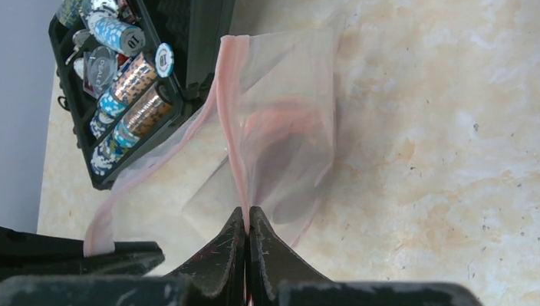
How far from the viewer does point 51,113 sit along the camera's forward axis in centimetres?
65.2

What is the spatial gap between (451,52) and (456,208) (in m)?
0.136

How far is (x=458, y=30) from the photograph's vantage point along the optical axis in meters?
0.297

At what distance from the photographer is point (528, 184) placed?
0.862 ft

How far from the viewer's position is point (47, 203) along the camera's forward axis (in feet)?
2.097

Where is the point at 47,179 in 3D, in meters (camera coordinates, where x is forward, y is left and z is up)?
(0.645, 0.449, -0.052)

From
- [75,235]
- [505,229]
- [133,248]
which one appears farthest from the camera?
[75,235]

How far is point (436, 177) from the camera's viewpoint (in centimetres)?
29.6

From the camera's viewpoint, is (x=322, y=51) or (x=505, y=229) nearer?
(x=505, y=229)

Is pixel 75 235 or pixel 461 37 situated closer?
pixel 461 37

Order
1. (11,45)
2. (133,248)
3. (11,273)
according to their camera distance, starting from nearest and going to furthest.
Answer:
1. (11,273)
2. (133,248)
3. (11,45)

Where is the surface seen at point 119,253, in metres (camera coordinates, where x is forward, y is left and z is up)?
(0.182, 0.085, -0.057)

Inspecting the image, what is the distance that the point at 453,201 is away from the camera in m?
0.288

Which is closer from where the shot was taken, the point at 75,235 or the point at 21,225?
the point at 75,235

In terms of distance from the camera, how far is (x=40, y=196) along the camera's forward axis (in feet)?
2.152

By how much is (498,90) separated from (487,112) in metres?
0.019

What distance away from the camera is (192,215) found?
43.9 centimetres

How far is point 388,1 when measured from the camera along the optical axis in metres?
0.330

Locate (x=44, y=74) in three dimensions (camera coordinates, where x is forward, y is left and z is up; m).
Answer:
(0.700, 0.487, 0.169)

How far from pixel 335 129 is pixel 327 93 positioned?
0.039m

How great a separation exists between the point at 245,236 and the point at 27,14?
80.0 cm

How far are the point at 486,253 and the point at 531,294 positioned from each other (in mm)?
39

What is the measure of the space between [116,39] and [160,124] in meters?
0.128
